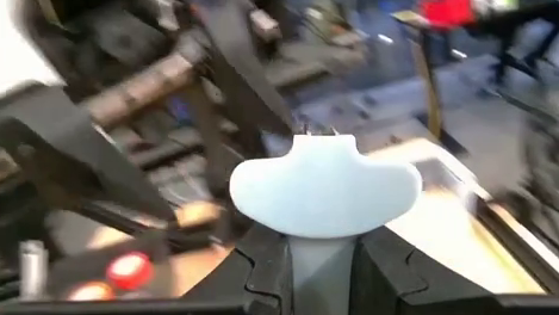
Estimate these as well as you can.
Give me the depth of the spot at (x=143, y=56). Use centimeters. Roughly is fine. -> About 19 cm
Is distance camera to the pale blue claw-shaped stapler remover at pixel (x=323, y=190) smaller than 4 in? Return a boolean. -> True
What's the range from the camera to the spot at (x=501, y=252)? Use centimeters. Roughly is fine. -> About 51 cm
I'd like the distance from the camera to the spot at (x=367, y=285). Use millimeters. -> About 72 mm
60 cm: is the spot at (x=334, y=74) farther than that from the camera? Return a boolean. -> True
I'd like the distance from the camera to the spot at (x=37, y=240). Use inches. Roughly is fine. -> About 27 in
